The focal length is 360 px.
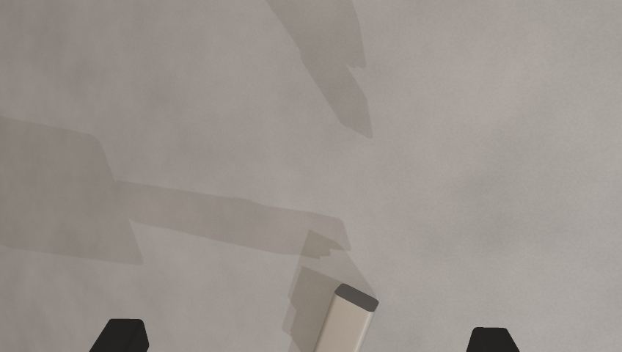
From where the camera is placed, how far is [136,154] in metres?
0.21

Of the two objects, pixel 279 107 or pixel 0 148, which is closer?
pixel 279 107

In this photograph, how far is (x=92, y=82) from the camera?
0.22m

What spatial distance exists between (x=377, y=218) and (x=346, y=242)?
18 mm

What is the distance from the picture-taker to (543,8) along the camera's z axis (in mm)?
127

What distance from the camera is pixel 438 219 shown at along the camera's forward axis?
5.76 inches

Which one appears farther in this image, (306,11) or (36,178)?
(36,178)

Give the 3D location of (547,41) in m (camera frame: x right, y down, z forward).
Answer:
(0.083, -0.047, 0.127)

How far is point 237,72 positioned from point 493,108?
116 millimetres

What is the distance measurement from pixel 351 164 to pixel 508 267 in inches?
2.87

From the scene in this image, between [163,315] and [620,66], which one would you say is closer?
[620,66]

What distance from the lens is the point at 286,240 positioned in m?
0.17

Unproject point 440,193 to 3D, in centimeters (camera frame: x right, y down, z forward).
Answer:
(5.2, 0.7, 14.5)

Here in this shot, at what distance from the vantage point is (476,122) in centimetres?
13.8

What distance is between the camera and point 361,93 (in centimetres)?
15.5

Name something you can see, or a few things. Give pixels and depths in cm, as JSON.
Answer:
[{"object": "plug", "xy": [346, 320], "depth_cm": 15.1}]

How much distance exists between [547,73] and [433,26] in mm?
44

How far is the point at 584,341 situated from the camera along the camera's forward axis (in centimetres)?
13.0
